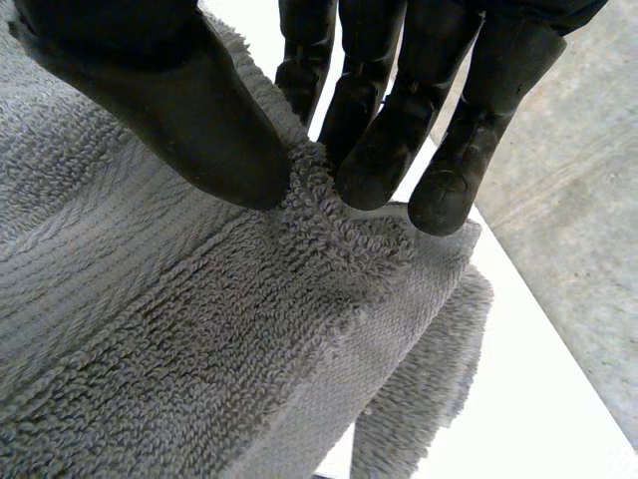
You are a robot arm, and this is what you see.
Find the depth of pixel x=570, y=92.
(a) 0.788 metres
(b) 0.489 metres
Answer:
b
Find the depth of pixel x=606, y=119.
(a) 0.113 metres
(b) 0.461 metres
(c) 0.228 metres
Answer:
b
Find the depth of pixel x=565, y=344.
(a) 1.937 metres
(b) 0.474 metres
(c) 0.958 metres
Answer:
b
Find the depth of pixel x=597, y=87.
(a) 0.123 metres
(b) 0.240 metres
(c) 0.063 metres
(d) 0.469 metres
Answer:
d
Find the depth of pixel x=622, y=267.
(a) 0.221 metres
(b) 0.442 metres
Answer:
b
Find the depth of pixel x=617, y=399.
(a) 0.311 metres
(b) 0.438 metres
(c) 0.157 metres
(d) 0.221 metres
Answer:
b
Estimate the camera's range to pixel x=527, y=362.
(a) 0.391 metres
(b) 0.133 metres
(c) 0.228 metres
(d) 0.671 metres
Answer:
a
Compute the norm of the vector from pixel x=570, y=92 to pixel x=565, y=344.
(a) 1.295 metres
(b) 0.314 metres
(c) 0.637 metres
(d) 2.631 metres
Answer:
b
